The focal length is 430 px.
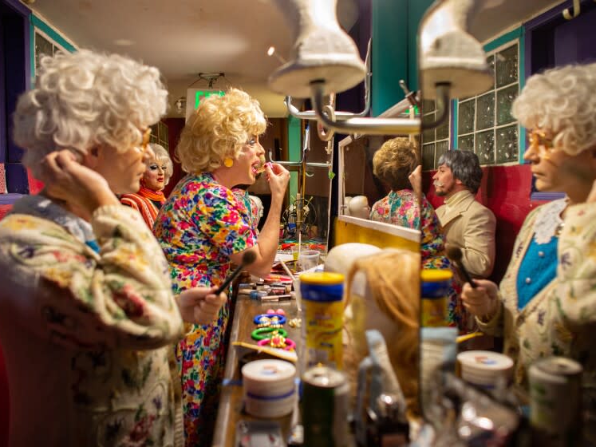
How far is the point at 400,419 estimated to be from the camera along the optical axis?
570 millimetres

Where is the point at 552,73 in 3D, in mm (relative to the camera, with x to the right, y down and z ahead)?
(315, -186, 530)

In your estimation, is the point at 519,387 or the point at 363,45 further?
the point at 363,45

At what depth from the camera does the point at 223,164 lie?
1775 mm

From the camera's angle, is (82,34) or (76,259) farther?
(82,34)

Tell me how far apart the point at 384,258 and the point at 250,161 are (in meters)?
1.24

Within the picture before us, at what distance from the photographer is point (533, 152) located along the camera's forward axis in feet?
1.80

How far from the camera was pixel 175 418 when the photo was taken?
103 cm

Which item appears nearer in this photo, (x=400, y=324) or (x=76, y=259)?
(x=400, y=324)

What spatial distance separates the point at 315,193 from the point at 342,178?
46.1 inches

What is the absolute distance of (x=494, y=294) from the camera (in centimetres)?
66

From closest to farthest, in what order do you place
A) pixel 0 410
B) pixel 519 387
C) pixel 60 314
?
pixel 519 387 → pixel 60 314 → pixel 0 410

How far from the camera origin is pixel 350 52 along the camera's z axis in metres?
0.69

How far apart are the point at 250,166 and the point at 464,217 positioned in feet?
3.96

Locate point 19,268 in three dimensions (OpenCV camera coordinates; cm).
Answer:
(-49, 8, 76)

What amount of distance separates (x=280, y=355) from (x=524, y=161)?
2.62 ft

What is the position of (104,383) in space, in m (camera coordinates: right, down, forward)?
(-0.39, 0.33, 0.88)

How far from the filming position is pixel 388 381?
1.99 ft

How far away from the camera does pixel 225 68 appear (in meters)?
5.82

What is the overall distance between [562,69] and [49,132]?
89 cm

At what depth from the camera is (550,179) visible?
526 mm

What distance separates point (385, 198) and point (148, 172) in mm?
2371

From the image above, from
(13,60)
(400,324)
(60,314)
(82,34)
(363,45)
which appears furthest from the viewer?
(82,34)
